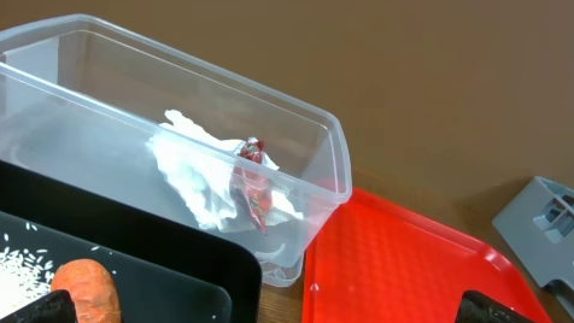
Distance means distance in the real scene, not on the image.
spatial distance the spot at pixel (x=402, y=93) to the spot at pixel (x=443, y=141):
109 millimeters
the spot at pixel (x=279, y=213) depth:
318 millimeters
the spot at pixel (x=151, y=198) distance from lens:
323 millimeters
